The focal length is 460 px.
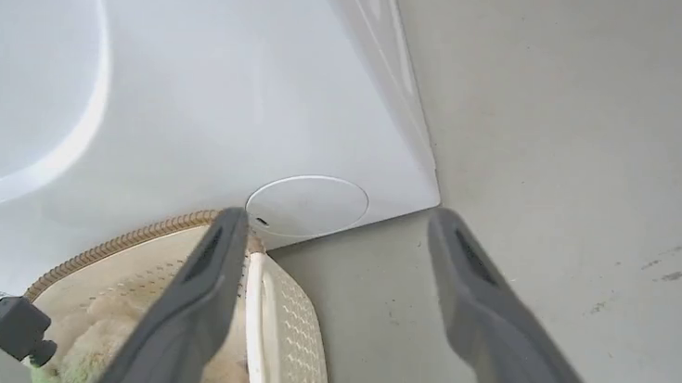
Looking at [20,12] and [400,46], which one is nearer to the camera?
[20,12]

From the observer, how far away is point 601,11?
50.4cm

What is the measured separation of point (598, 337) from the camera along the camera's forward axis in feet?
1.189

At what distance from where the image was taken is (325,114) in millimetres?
313

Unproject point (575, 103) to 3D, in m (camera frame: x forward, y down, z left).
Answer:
(0.466, -0.089, -0.235)

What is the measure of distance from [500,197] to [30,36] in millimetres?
402

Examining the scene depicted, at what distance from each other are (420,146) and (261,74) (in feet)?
0.545

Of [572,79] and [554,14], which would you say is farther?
[554,14]

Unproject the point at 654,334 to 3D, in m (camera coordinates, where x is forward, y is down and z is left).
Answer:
(0.349, 0.109, -0.238)

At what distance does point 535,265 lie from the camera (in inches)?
16.04

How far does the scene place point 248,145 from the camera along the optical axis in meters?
0.333

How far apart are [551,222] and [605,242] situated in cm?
4.6

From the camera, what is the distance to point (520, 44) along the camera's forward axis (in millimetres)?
528

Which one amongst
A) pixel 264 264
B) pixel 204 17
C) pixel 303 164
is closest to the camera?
pixel 204 17

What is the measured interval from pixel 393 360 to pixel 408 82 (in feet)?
0.884

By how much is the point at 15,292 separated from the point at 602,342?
63.1 cm

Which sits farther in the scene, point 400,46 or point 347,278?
point 400,46

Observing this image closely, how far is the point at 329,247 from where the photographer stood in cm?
49.4

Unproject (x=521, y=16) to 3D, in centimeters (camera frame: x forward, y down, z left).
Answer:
(54.7, -20.8, -21.3)

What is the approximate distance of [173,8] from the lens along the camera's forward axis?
0.770ft

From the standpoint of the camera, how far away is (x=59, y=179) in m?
0.351

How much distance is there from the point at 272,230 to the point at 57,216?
194 mm

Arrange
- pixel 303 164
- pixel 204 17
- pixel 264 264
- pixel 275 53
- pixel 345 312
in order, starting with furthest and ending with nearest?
pixel 345 312
pixel 303 164
pixel 264 264
pixel 275 53
pixel 204 17
